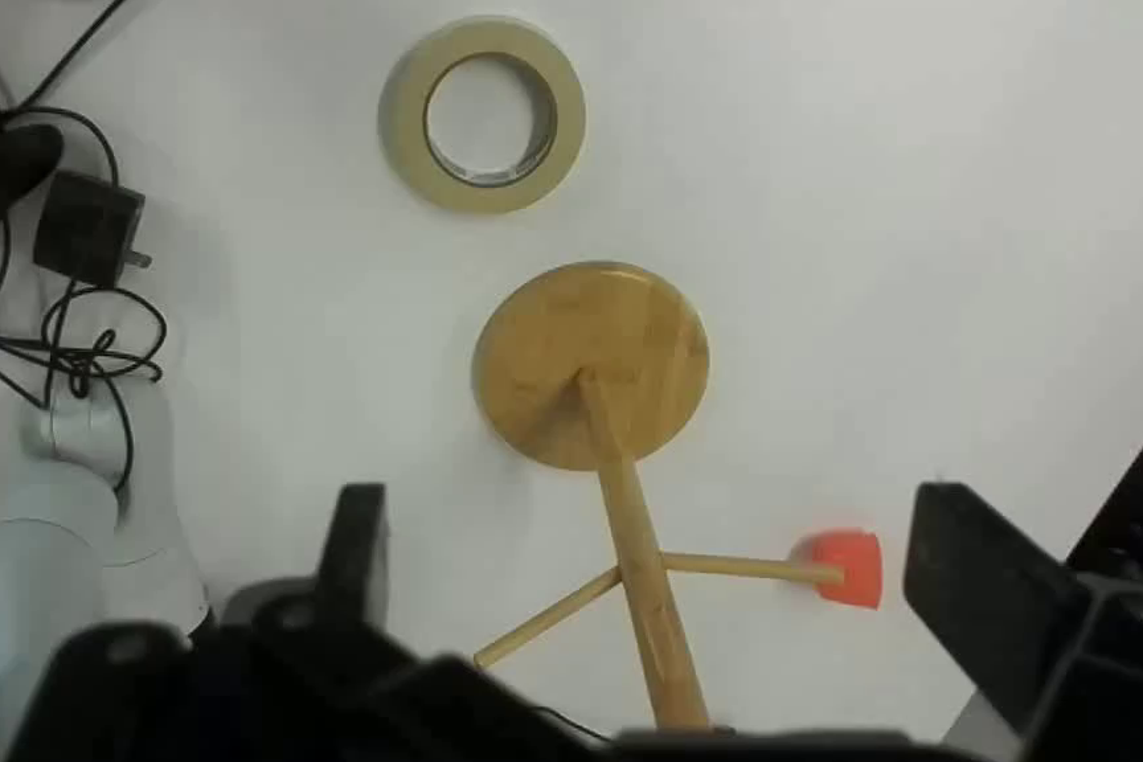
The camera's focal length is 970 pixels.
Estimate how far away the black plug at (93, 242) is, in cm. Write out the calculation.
Actual size: about 6.3 cm
Edges: (82, 282), (111, 184)
Size in the image = sqrt((111 - 82)^2 + (282 - 184)^2) = 102 px
Depth = focal length * actual size / size in the image = 970 * 6.3 / 102 = 59.9 cm
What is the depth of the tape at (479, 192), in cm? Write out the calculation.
Actual size: about 12.5 cm
Edges: (381, 115), (585, 115)
Size in the image = 585 - 381 = 204 px
Depth = focal length * actual size / size in the image = 970 * 12.5 / 204 = 59.4 cm
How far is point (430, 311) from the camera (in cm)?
67.1
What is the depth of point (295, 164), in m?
0.623
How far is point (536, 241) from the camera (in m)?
0.644
